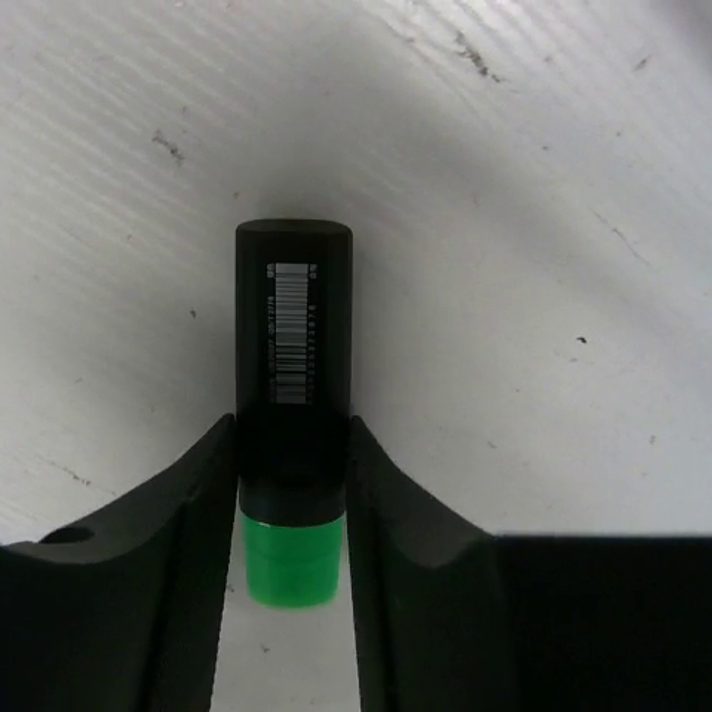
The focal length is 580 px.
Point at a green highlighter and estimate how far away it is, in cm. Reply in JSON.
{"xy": [292, 263], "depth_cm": 11.5}
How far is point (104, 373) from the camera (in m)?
0.143
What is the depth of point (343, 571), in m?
0.174
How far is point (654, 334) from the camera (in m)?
0.135
